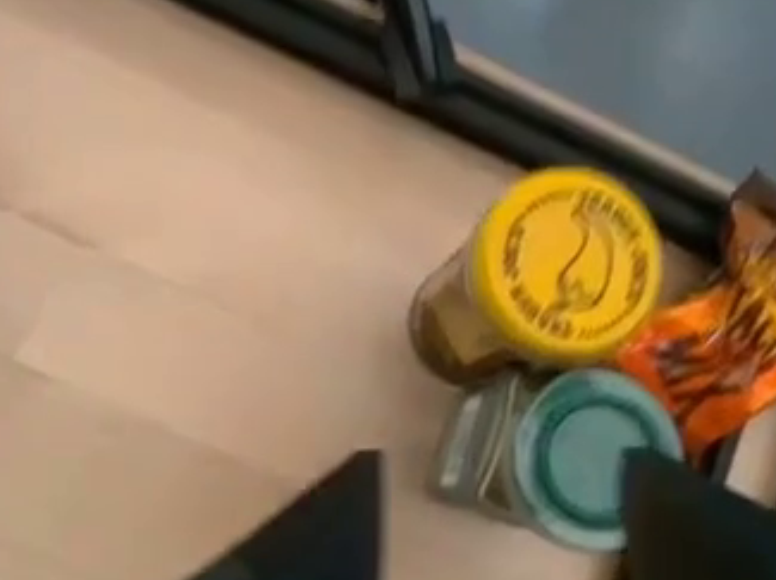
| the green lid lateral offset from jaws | 3.4 cm right. |
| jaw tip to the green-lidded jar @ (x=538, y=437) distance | 9.1 cm. |
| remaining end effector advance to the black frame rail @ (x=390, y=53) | 21.0 cm. |
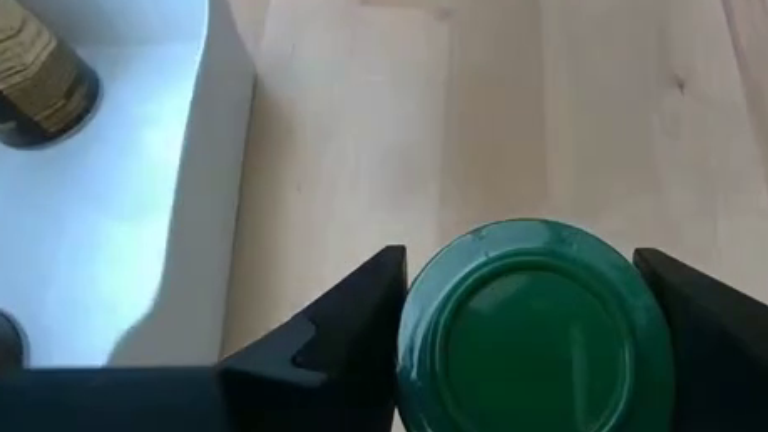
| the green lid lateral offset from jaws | 0.2 cm right. |
